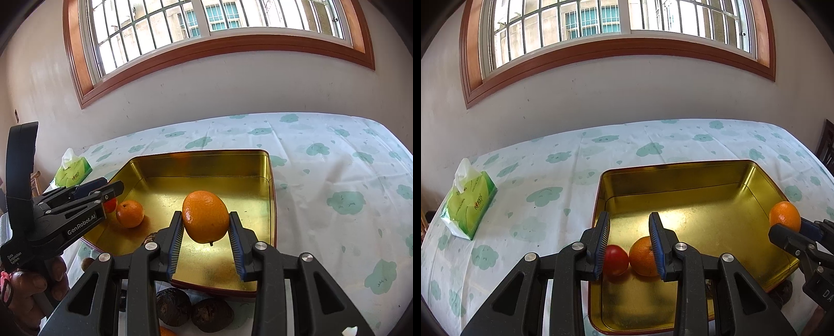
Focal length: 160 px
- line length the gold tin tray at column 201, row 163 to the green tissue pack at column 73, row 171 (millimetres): 387
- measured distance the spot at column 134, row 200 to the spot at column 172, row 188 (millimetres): 71
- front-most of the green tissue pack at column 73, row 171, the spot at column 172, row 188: spot at column 172, row 188
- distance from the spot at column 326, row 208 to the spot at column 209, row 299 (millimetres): 174
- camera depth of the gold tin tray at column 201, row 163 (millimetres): 248
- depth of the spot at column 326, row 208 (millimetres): 159
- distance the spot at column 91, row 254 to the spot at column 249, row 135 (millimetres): 397
